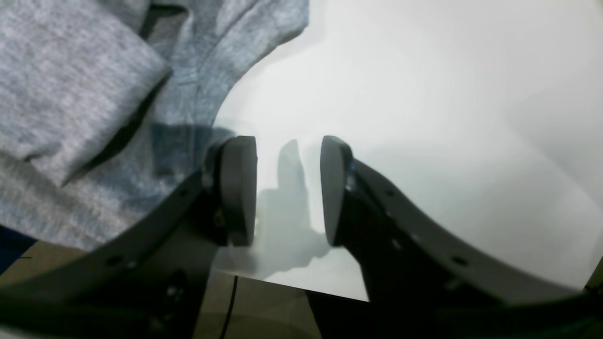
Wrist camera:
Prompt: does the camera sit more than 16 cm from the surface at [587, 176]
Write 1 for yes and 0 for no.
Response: 1

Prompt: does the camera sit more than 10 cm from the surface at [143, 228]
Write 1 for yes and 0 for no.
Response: 0

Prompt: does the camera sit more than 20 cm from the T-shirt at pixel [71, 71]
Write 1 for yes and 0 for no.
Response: 0

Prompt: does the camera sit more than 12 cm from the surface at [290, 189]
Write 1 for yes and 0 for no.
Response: 1

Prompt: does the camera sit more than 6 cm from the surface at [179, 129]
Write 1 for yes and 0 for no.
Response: 1

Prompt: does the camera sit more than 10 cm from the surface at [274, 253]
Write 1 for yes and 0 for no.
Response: 1

